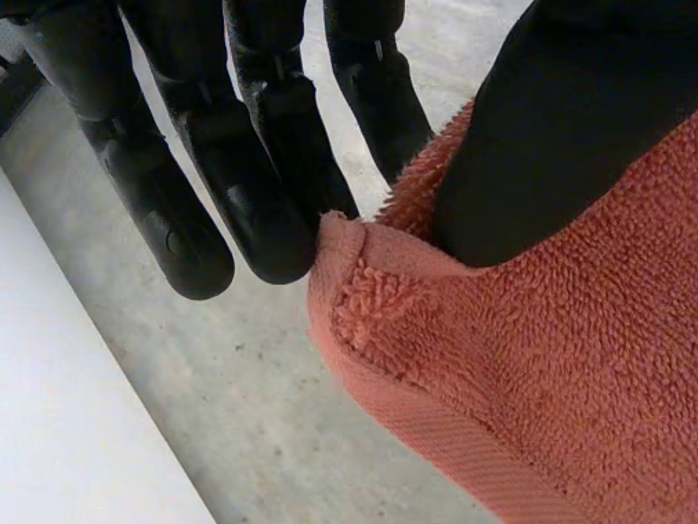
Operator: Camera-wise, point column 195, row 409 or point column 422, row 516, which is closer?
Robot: Point column 422, row 516
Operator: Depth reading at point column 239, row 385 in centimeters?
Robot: Approx. 64.2 cm
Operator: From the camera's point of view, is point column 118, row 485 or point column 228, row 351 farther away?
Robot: Point column 228, row 351
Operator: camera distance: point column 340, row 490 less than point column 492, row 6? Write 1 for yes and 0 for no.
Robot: 1
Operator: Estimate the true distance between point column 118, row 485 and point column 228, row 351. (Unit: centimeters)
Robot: Approx. 20.6 cm
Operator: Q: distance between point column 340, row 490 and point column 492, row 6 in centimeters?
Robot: Approx. 61.5 cm
